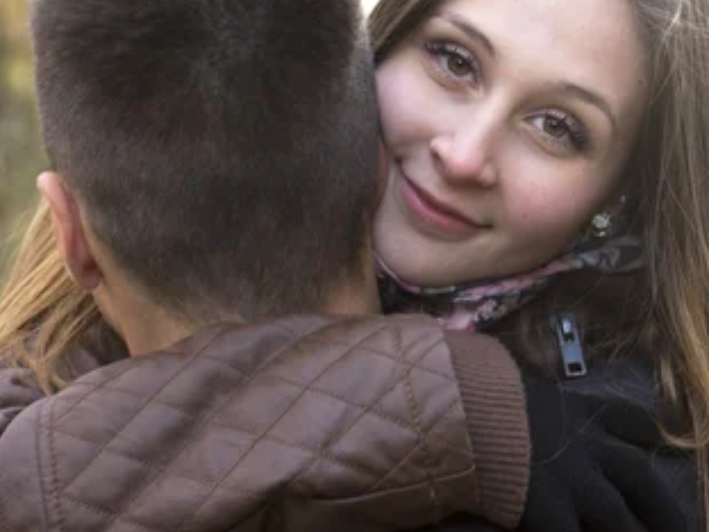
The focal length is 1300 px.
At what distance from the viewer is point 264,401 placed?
1484mm

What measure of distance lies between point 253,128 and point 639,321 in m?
0.84

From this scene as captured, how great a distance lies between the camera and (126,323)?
166 centimetres

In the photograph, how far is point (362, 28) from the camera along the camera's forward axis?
1.71m

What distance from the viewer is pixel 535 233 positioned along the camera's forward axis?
2031 millimetres

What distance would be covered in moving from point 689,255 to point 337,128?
75 centimetres

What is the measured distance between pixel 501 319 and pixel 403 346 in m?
0.55

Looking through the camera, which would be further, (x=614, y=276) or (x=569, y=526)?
(x=614, y=276)

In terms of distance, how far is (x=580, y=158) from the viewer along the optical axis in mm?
2037

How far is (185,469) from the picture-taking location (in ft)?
4.77

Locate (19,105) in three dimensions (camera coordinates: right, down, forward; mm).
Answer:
(-2301, -1102, 9021)

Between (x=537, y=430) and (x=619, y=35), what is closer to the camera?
(x=537, y=430)

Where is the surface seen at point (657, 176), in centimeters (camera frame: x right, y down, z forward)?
(50, -15, 212)

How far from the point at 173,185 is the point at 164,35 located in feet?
0.57

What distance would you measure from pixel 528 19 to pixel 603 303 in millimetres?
480

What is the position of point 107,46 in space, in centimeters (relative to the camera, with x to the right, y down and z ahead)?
(-29, -25, 152)

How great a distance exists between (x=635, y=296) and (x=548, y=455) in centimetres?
57

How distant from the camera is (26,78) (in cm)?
797

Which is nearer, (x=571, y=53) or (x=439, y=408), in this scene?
(x=439, y=408)

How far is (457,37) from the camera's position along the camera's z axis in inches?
79.7

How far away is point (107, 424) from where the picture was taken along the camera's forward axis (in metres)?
1.47
